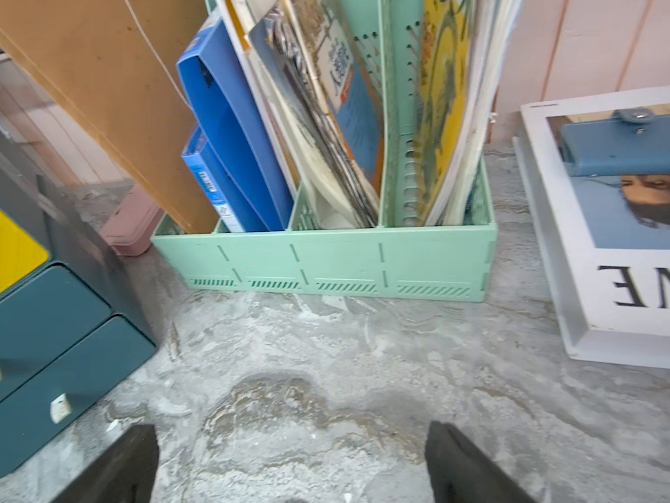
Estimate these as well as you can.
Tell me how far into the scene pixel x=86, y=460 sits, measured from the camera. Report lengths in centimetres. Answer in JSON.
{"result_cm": 29.0}

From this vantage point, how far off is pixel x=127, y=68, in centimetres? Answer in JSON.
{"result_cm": 27.8}

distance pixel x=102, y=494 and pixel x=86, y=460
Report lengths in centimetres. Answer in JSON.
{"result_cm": 32.3}

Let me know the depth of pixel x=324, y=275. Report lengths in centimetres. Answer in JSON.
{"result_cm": 33.0}

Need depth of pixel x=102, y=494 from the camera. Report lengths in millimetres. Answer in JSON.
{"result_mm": 66}

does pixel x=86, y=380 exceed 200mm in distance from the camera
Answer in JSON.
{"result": true}

